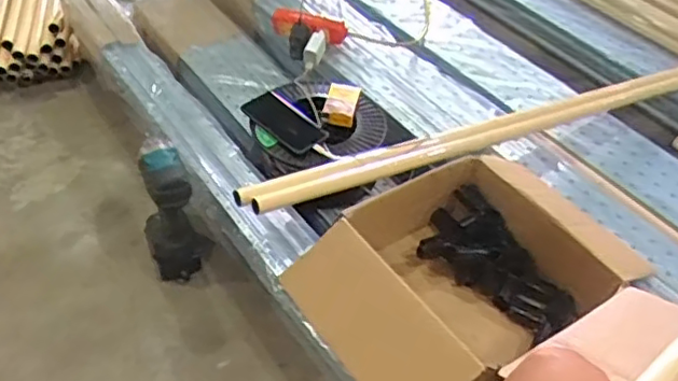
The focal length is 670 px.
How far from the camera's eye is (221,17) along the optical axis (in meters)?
1.524

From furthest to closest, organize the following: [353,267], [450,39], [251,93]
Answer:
[450,39] → [251,93] → [353,267]

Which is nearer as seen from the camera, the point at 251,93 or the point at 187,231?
the point at 187,231

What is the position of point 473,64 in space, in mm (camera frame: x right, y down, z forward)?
(298, -281, 1497)

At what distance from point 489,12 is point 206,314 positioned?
1.044m

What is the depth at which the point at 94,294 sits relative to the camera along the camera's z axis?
43.74 inches

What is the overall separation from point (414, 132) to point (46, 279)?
2.275 ft

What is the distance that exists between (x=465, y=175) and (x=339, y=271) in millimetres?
295

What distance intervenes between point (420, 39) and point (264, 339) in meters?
0.824

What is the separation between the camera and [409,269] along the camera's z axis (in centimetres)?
107.7

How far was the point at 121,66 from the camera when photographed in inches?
50.62

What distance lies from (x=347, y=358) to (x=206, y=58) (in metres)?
0.804

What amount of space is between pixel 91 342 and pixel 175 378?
156 millimetres

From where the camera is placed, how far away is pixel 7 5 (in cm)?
149.8

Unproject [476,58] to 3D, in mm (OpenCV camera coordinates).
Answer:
(307, -294, 1503)

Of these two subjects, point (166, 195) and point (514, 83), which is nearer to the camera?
point (166, 195)

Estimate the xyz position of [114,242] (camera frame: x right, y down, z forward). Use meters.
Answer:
(-0.398, 0.093, 1.175)

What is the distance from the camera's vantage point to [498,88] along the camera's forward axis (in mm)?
1455

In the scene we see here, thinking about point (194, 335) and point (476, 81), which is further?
point (476, 81)

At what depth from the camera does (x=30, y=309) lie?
3.547ft

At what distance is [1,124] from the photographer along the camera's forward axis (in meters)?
1.449

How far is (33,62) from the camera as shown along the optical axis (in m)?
1.414

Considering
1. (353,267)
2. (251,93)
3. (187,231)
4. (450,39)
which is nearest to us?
(353,267)
